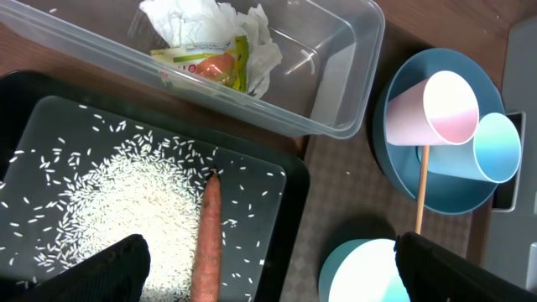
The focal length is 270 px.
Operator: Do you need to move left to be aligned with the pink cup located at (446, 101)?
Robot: no
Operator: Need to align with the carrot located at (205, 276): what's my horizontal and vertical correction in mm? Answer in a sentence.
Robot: The offset is 59mm left and 141mm down.
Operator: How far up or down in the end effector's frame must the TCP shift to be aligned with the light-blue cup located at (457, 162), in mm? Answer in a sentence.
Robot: The TCP, moving up or down in gripper coordinates to center on the light-blue cup located at (457, 162), needs to go 75mm down.
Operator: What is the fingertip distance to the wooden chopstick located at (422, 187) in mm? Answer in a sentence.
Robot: The fingertips are 255mm from the wooden chopstick located at (422, 187).
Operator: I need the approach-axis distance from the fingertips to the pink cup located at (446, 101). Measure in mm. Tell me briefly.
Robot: Close to 220mm.
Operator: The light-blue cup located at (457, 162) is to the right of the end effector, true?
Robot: yes
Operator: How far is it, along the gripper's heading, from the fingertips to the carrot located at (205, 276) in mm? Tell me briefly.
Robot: 103mm along the approach axis.
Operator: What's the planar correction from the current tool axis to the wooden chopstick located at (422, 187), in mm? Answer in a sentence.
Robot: The alignment correction needed for the wooden chopstick located at (422, 187) in the end effector's frame is 164mm right and 90mm down.
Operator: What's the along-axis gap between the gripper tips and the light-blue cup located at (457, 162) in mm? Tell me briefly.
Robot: Still 202mm.
